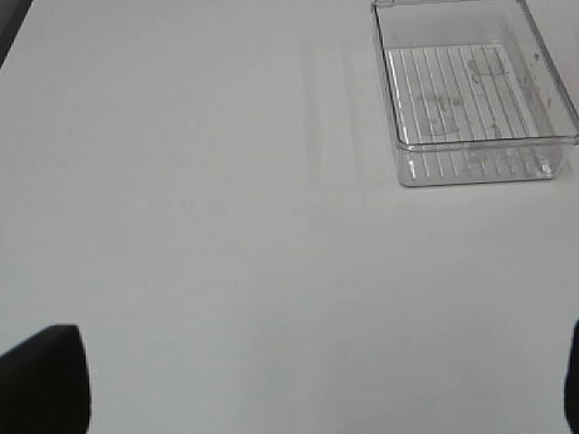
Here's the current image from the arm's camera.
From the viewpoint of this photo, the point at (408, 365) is 38 centimetres away.
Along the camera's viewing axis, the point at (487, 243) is 43 centimetres out.
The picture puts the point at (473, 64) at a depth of 56 centimetres.
